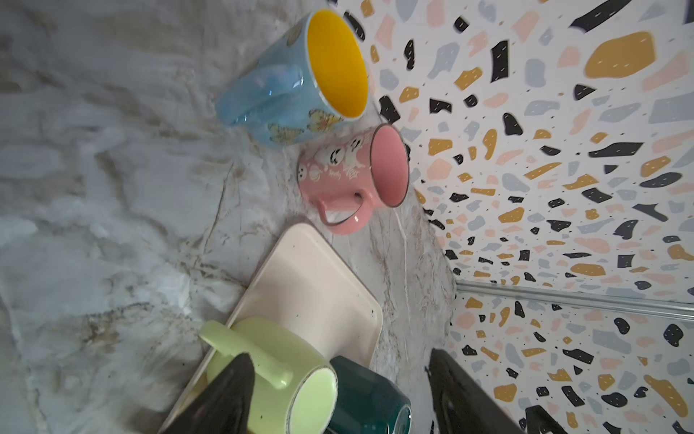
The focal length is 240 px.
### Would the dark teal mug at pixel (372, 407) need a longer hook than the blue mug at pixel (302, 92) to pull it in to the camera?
Yes.

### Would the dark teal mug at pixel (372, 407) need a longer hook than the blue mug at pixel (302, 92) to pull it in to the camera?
Yes.

